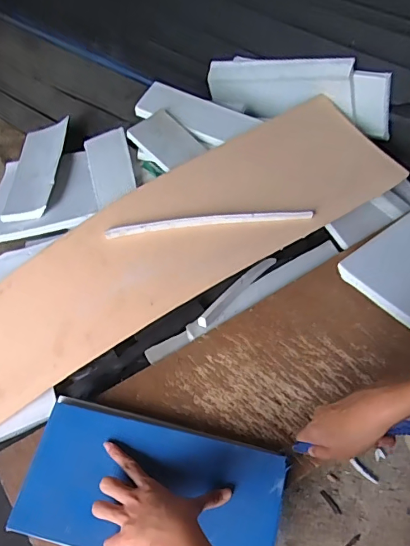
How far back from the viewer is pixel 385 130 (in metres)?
0.795

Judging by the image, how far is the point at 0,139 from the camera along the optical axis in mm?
980

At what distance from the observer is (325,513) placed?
1.701ft

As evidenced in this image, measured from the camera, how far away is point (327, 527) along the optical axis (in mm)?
507

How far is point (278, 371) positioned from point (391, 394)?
211 millimetres

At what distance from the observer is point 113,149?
0.755 m

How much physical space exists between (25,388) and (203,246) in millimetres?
301

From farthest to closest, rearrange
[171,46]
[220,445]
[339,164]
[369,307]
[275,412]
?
[171,46] > [339,164] > [369,307] > [275,412] > [220,445]

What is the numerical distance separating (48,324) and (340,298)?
0.401 m

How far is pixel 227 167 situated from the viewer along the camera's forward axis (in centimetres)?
67.6

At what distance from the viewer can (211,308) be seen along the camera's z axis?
62.0cm

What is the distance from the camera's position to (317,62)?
2.551ft

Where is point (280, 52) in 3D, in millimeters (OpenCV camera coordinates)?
(125, -347, 861)

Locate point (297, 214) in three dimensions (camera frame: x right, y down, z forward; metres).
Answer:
(0.124, -0.062, 0.640)

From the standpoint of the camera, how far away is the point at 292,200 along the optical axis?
662 mm

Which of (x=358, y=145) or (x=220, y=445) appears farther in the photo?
(x=358, y=145)

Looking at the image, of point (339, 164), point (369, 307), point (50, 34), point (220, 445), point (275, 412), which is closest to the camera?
point (220, 445)

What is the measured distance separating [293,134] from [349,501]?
20.78 inches

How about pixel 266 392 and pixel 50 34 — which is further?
pixel 50 34

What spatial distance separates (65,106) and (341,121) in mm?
582

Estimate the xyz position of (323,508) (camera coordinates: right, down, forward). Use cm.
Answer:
(15.3, 30.8, 52.3)

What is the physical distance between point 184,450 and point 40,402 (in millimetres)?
203

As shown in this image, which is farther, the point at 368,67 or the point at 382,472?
the point at 368,67
